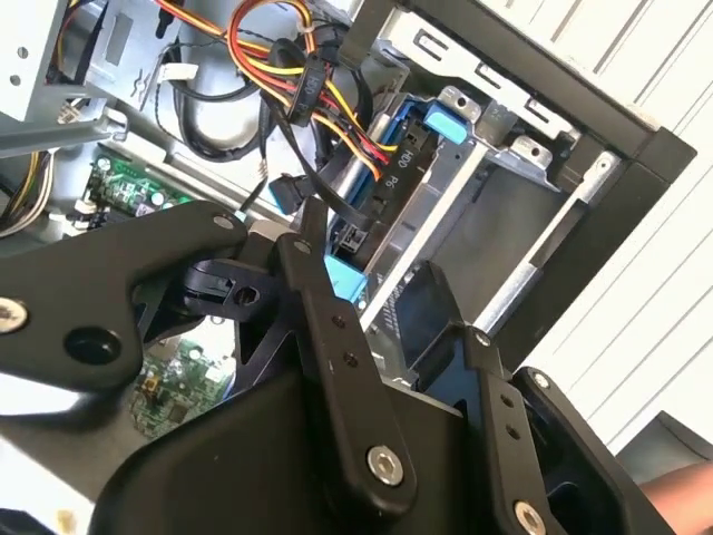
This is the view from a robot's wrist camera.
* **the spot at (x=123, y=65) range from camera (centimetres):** 25
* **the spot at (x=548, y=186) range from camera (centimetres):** 19
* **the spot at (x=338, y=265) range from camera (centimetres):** 19
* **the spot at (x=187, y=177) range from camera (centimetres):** 33
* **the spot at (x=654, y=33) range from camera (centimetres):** 30
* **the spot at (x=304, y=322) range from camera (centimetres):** 9
